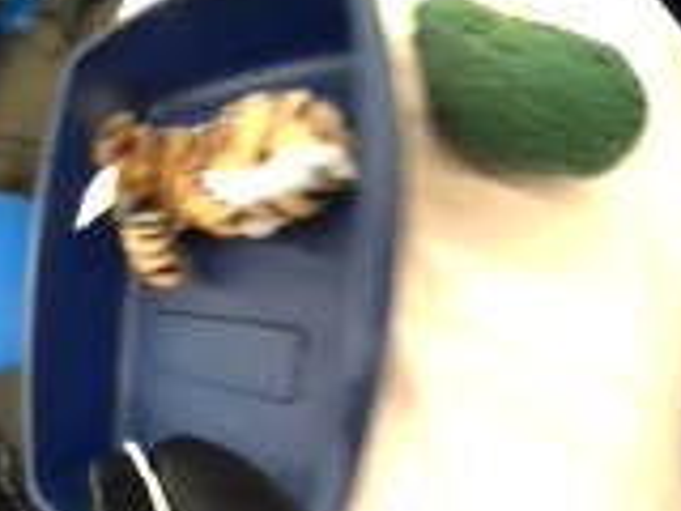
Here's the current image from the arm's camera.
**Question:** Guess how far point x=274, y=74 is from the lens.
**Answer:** Its depth is about 0.265 m.

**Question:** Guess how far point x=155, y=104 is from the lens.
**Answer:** Its depth is about 0.288 m.

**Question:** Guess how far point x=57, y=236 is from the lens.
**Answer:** Its depth is about 0.193 m.

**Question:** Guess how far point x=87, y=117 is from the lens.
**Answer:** Its depth is about 0.224 m.

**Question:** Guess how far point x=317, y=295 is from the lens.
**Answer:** Its depth is about 0.226 m.

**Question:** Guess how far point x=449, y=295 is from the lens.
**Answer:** Its depth is about 0.212 m.

